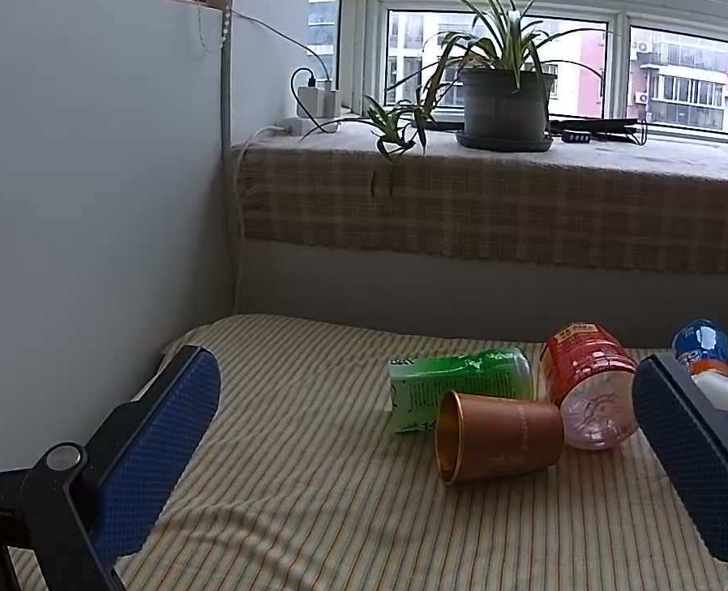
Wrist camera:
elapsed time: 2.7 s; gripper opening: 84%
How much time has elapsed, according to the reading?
2.7 s
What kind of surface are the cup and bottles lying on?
A striped cloth
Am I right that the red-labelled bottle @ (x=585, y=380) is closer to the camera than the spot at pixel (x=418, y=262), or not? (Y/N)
Y.
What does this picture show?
A gripper with blue-padded jaws reaches toward a copper-coloured cup and several bottles lying on a striped cloth, with a potted plant on a ledge by the window behind.
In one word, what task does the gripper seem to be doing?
Grasping
